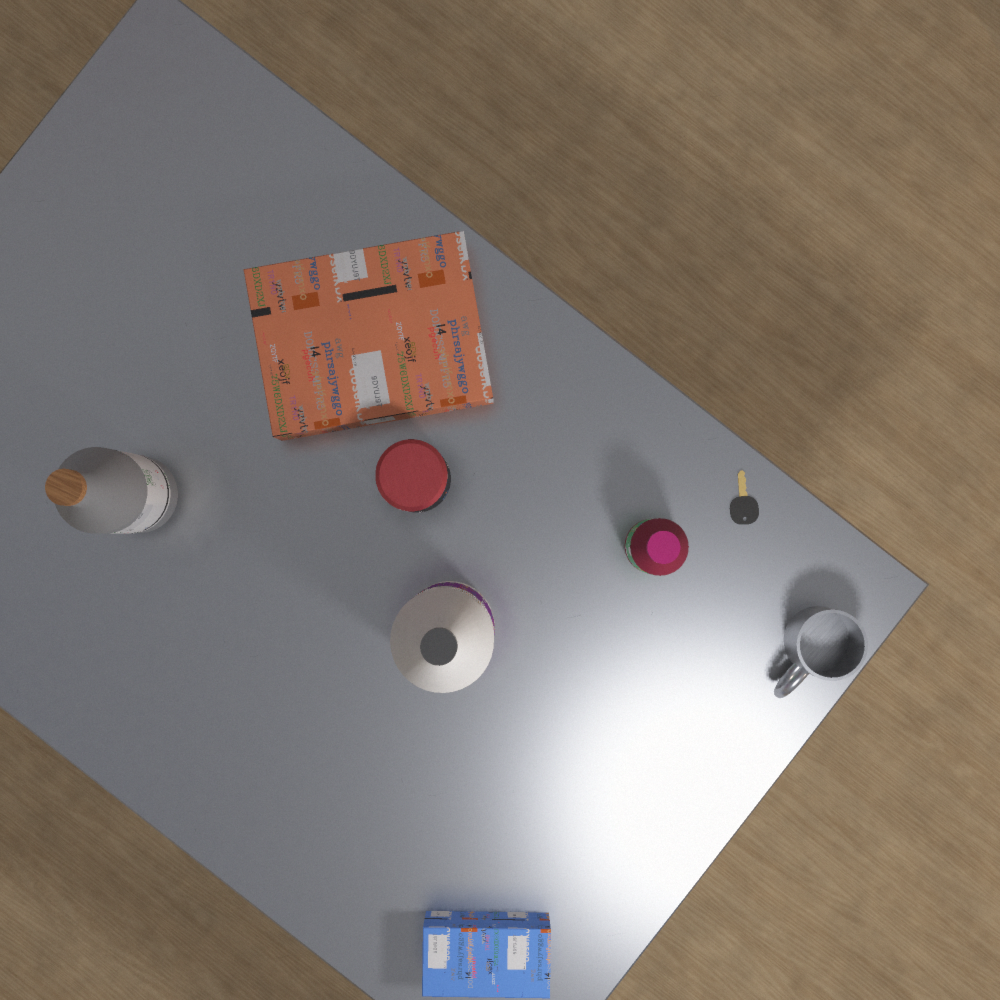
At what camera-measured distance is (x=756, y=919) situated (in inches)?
95.58

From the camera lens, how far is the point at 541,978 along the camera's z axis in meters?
1.656

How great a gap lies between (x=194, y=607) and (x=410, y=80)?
100.2 cm

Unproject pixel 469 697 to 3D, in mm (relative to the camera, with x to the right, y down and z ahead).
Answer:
(-30, 193, 1734)

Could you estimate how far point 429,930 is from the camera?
1657 millimetres

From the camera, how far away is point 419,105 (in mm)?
2446

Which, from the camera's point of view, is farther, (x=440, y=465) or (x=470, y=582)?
(x=470, y=582)

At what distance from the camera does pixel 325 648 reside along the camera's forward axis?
1735 mm

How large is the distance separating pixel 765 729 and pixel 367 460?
0.470 metres

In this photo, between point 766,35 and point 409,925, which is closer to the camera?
point 409,925

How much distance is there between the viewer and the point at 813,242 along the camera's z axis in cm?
244.3

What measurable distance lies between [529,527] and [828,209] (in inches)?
36.55

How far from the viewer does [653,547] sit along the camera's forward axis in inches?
63.34

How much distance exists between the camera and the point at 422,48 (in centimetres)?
244.7

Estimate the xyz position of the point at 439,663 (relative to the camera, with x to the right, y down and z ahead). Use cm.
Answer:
(-4.9, 13.1, 142.4)

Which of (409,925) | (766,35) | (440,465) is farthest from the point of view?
(766,35)

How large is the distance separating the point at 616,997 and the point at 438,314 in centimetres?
116.3
